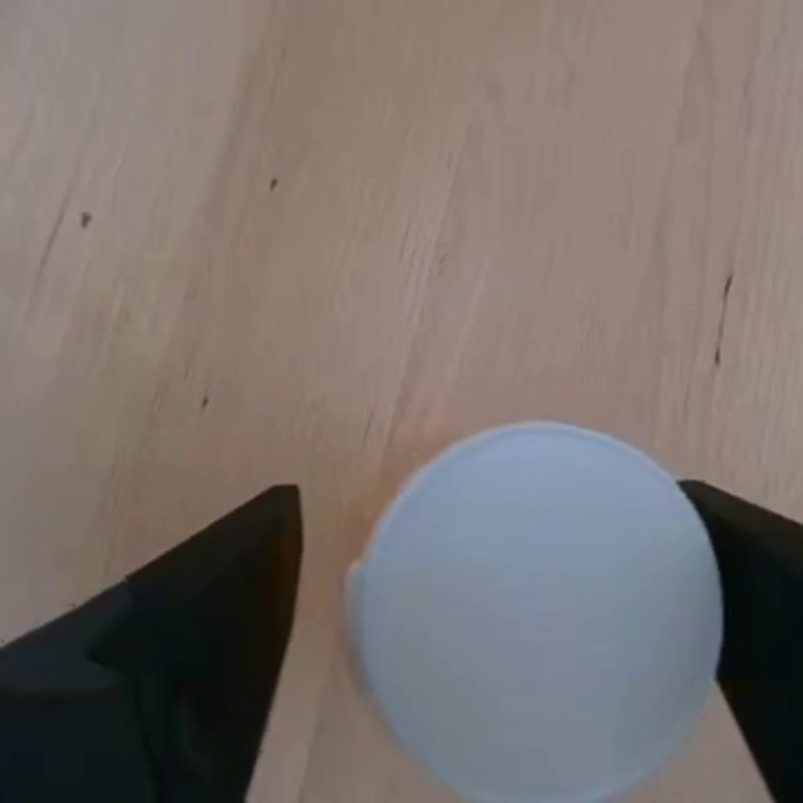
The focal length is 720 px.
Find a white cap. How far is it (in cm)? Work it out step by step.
Location: (534, 583)
Opposite edges: (349, 612), (721, 612)
Span in the image = 721 - 349 = 372 px
Real span ≈ 4.5 cm
Distance from the camera = focal length × real span / span in the image = 720 × 4.5 / 372 = 8.7 cm
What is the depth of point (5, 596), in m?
0.14
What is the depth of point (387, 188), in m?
0.15
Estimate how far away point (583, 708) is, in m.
0.08
